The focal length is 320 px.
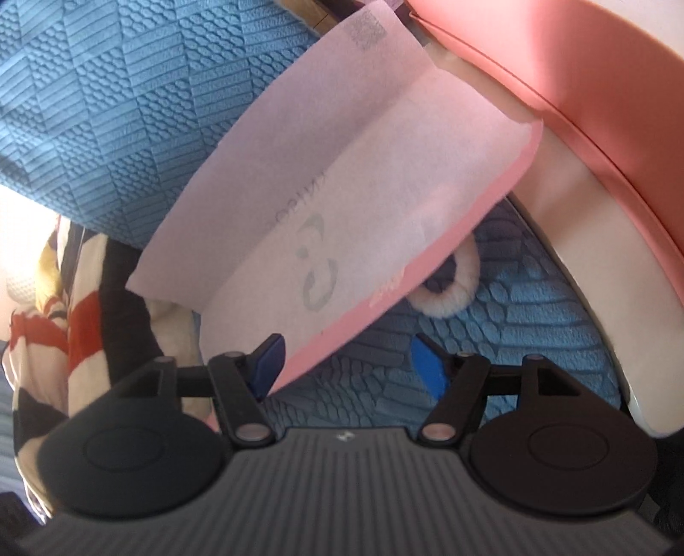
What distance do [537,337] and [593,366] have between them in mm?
35

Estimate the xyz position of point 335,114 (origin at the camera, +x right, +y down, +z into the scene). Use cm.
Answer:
(-1.1, -14.0, 25.7)

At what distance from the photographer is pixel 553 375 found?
0.074m

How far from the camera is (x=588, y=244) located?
0.128 metres

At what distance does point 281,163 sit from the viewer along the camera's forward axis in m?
0.282

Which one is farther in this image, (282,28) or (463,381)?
(282,28)

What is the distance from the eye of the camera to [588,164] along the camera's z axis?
5.14 inches

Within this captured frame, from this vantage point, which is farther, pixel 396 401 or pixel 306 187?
pixel 306 187

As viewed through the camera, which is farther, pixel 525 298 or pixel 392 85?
pixel 392 85

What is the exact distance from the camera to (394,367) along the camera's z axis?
18.4 centimetres

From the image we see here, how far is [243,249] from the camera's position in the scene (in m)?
0.324

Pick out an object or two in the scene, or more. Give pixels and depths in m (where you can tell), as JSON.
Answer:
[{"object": "pink box", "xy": [556, 73]}, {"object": "white fluffy ring", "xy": [453, 291]}, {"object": "sheet", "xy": [342, 205], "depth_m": 0.250}]

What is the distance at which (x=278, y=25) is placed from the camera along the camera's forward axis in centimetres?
22.8

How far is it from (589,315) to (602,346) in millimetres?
18

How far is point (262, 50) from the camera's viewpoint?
24.2 cm

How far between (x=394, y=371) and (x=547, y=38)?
0.207m

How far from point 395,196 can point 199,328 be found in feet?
0.974

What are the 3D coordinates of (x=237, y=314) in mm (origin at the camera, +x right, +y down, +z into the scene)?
(-114, 43, 312)
